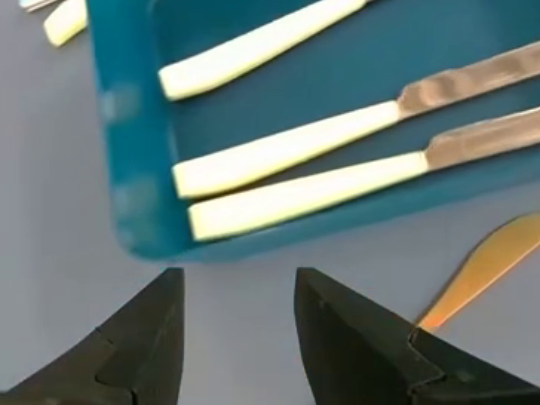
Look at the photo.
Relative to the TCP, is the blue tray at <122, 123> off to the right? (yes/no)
no
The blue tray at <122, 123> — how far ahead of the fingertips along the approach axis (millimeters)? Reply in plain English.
123 millimetres.
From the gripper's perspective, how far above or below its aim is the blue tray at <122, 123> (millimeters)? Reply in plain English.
About 15 millimetres up.
